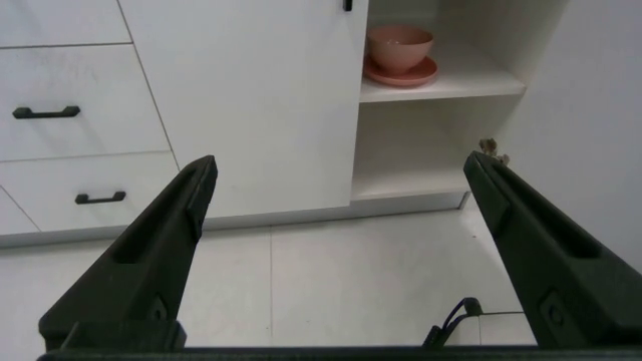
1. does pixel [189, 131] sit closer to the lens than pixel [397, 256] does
yes
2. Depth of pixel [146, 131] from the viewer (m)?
0.648 metres
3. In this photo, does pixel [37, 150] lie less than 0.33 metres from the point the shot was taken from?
no
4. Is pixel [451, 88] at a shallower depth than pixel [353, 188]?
yes
